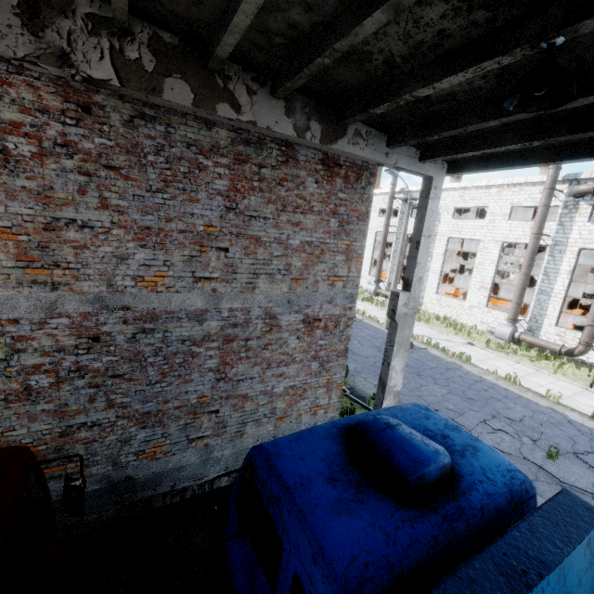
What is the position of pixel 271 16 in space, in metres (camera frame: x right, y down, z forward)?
(-0.29, -3.19, 3.38)

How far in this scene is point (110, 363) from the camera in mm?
5223

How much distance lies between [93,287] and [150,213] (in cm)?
151

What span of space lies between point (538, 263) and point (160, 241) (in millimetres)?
43659

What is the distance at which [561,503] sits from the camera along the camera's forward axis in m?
2.93

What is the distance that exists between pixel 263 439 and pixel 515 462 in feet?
25.4

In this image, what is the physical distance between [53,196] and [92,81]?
168 cm

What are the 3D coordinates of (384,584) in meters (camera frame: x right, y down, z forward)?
(0.65, 2.13, 2.20)

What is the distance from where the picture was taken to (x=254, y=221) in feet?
19.1

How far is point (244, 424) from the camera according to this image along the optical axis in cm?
690

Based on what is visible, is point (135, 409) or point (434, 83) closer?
point (434, 83)

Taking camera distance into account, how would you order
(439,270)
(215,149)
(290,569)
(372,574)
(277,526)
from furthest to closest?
(439,270) → (215,149) → (277,526) → (290,569) → (372,574)

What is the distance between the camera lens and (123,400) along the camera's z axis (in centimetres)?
548

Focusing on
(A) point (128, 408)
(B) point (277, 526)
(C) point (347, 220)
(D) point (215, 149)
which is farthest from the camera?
(C) point (347, 220)

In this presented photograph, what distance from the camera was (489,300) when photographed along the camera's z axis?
915 inches

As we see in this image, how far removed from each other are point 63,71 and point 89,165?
1.18m

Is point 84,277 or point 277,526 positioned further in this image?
point 84,277

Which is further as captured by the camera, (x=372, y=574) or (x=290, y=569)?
(x=290, y=569)

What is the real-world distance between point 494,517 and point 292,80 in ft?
18.5

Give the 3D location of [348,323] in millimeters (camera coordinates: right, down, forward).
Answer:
(1331, 684, 7676)

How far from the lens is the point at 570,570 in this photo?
2.47 metres

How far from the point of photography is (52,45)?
3.41 metres

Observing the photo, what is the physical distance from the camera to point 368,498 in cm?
275
